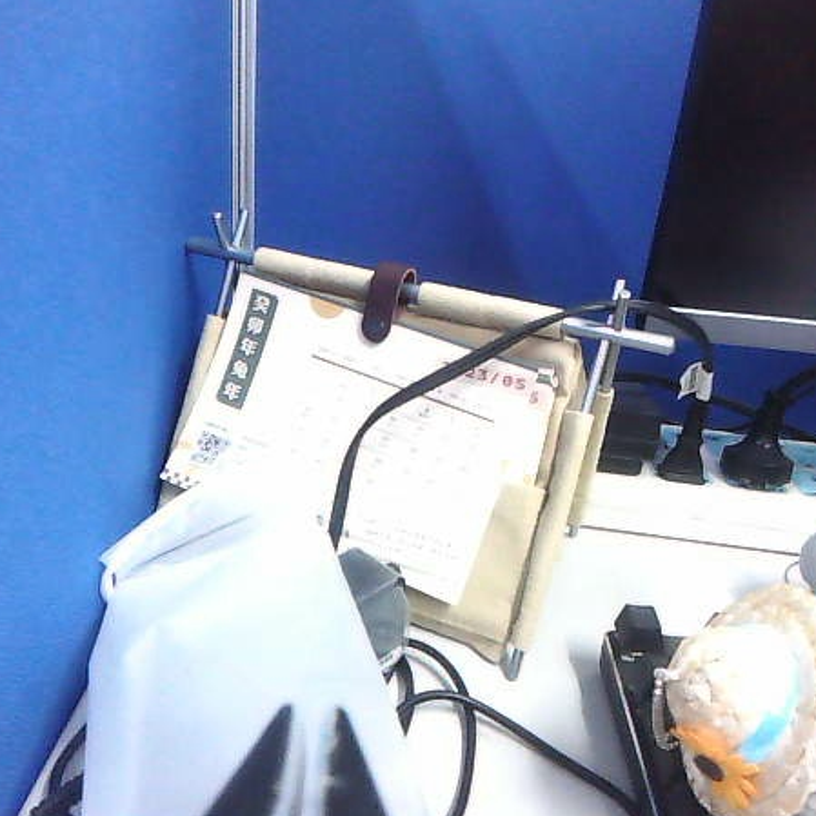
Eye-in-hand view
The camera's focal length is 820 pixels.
1. left or right of the jaws: the toy seen at (x=767, y=691)
Right
2. how much to nudge the hand left or right for the power strip seen at (x=715, y=513)
No need to be exact.
Right: 189 mm
3. what's the forward distance to the power strip seen at (x=715, y=513) from the fingertips along the gripper's pointing direction
No need to be exact.
315 mm
4. how far ahead along the gripper direction is the toy seen at (x=767, y=691)
No need to be exact.
107 mm
